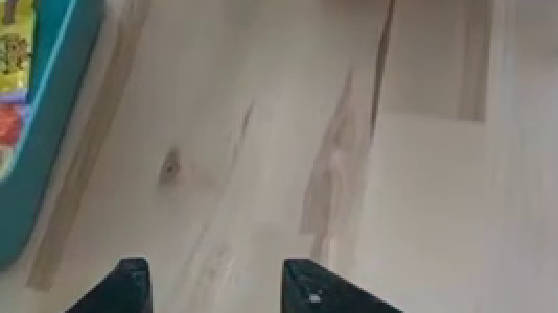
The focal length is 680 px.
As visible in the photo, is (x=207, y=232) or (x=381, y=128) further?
(x=381, y=128)

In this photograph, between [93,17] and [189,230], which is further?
[93,17]

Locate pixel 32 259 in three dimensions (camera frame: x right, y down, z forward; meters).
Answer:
(-0.107, 0.045, 0.281)

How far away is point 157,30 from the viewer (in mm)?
342

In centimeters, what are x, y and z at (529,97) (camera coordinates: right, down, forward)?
(10.3, -2.5, 30.9)

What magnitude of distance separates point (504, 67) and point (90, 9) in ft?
0.624

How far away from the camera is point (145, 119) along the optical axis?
315 millimetres

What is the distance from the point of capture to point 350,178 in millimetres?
294

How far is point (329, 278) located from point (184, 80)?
0.237 m

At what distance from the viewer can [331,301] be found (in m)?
0.090

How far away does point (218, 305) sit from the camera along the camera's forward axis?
0.879 feet

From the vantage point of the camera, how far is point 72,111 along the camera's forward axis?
319mm

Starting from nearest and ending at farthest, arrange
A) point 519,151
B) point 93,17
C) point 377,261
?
point 377,261 → point 519,151 → point 93,17

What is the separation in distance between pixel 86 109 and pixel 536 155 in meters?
0.198

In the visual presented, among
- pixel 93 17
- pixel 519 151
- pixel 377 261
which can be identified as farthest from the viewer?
pixel 93 17

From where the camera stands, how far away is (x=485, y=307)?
0.264 metres

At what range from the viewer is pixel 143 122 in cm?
31.4

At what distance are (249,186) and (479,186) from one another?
0.092 m

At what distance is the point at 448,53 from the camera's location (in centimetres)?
32.4

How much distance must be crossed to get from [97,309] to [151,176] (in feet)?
0.723

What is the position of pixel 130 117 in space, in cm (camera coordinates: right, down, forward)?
(-7.1, -1.8, 31.6)

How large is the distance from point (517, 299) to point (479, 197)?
43mm
